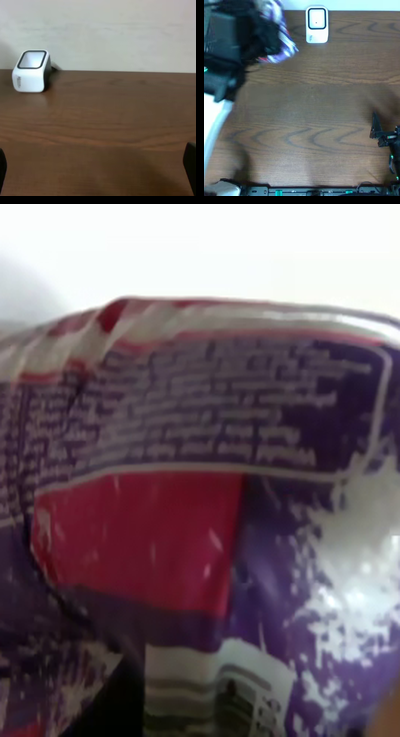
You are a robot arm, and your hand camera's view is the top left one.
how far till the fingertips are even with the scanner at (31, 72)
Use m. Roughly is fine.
Estimated 0.38 meters.

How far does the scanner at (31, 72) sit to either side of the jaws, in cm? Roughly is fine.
That's 16 centimeters to the left.

